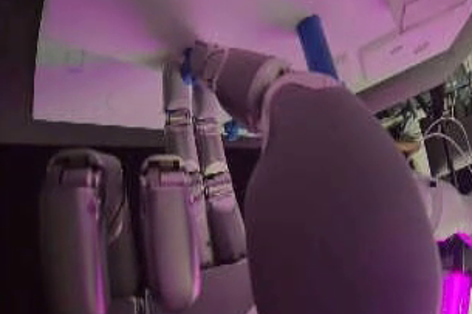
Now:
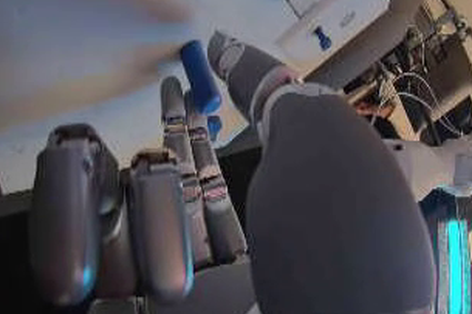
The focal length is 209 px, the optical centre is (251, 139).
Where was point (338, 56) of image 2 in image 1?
[390, 81]
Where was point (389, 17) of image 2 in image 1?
[443, 57]
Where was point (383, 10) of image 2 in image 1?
[444, 48]
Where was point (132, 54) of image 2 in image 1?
[249, 4]
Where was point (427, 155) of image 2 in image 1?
[455, 200]
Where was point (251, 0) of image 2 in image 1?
[367, 0]
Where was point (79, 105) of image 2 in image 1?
[165, 40]
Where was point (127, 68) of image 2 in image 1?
[236, 17]
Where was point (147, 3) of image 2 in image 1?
out of view
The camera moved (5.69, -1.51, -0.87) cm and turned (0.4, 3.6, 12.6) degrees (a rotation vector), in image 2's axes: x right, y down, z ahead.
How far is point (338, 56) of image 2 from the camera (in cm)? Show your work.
In image 1: (390, 81)
Lens distortion: too large to triangulate
Estimated depth ≈ 35.6 cm
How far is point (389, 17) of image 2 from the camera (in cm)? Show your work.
In image 1: (443, 57)
Lens distortion: too large to triangulate
Estimated depth ≈ 32.7 cm
